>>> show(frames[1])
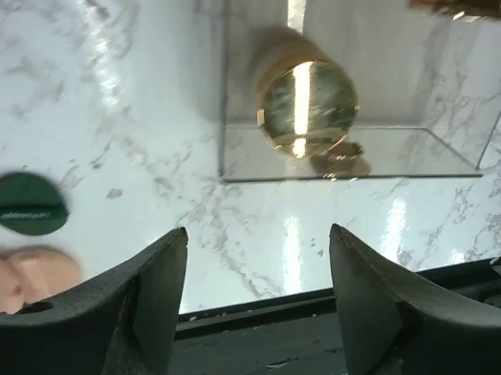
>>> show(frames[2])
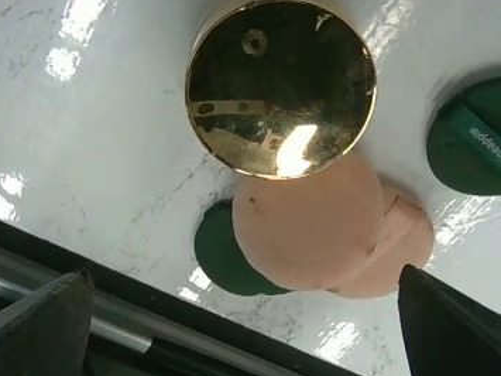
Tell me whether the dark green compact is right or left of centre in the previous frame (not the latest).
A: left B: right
A: left
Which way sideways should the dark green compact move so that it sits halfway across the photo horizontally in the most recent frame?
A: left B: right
A: left
